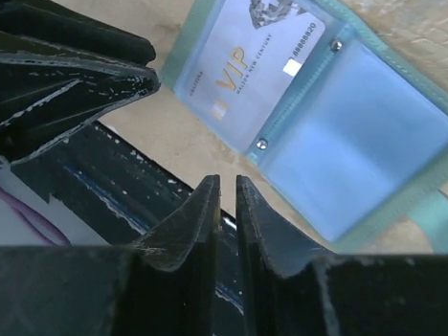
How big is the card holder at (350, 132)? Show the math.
Real span: about 17.3 cm
Edge pixels: (194, 6), (443, 214)
Apparent span = sqrt((443 - 194)^2 + (214 - 6)^2) = 324 px
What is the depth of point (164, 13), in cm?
23.2
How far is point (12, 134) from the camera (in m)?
0.178
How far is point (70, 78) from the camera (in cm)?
17.0
